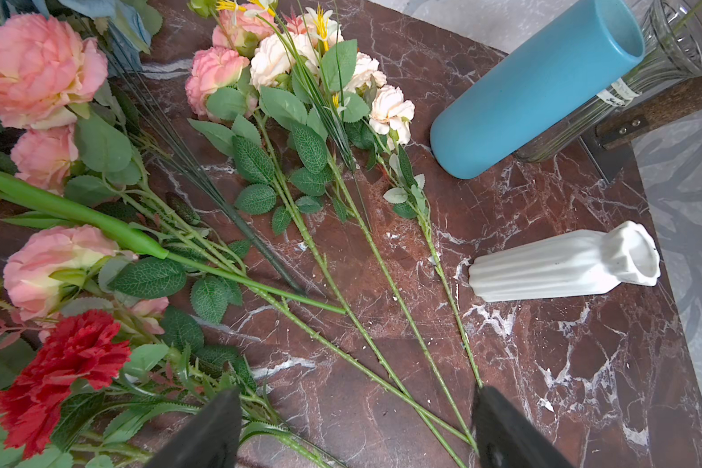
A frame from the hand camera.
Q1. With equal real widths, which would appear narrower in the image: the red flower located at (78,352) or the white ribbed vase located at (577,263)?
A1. the white ribbed vase

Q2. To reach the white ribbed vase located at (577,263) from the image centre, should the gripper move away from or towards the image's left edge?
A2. away from

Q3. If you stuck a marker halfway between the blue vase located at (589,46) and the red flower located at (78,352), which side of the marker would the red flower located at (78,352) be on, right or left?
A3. left

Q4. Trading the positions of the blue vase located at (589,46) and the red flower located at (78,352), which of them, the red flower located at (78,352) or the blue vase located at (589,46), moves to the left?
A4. the blue vase

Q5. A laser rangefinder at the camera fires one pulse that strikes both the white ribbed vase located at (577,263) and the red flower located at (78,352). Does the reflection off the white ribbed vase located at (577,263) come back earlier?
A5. no

